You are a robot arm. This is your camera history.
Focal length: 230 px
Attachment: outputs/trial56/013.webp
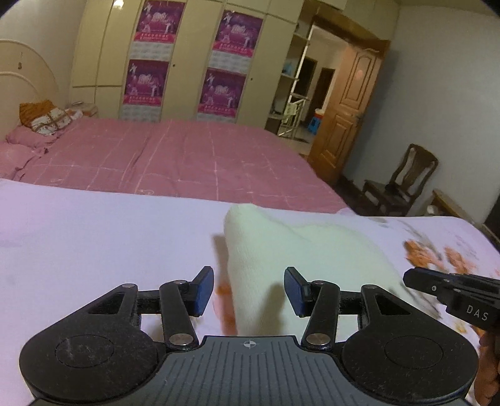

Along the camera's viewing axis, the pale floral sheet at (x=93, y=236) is 0.21 meters out.
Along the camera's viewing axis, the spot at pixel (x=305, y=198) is 1.12 meters out.
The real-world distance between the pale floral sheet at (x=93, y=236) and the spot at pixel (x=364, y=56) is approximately 3.29 meters.
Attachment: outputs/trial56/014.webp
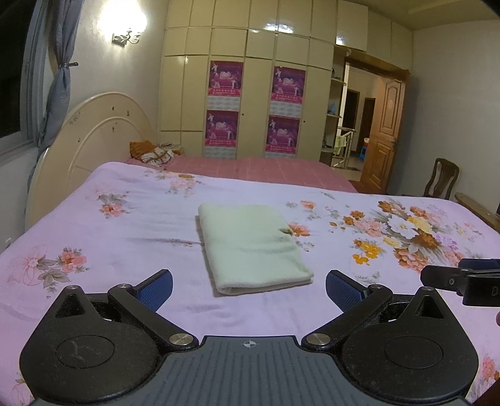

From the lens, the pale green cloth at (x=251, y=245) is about 0.50 meters away.
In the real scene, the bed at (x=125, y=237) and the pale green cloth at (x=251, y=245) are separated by 0.29 meters, point to point.
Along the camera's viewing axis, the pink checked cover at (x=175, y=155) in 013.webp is 1.05 meters out.
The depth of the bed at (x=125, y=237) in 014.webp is 0.47 meters.
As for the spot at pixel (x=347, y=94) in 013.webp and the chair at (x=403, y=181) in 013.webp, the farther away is the spot at pixel (x=347, y=94) in 013.webp.
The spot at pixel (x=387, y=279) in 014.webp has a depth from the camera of 0.45 meters.
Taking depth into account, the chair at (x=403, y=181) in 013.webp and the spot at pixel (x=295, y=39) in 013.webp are 1.96 meters apart.
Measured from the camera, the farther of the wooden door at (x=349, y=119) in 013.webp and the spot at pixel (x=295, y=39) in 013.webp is the wooden door at (x=349, y=119) in 013.webp.
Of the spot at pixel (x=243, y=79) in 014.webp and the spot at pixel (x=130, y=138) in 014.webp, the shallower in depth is the spot at pixel (x=130, y=138) in 014.webp.
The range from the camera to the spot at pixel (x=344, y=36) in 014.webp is 2.12 meters.
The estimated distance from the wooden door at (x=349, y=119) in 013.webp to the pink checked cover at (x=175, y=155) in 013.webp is 2.41 meters.
